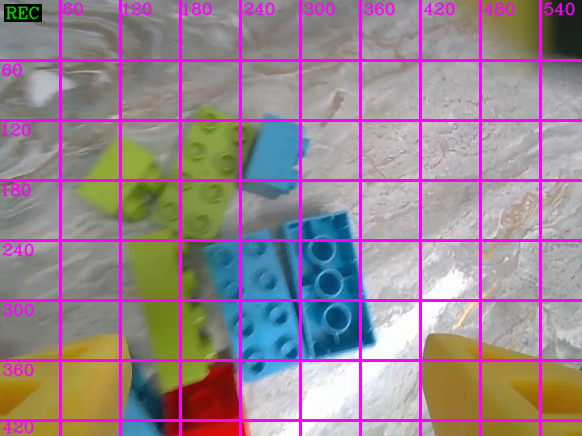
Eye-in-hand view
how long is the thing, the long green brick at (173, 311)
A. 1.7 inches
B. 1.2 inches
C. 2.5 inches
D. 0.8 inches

C

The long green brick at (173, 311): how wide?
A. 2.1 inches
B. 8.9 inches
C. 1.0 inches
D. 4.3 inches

C

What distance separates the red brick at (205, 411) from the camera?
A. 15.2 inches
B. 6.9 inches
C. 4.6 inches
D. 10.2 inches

B

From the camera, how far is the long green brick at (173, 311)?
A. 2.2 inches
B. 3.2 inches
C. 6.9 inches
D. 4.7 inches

C

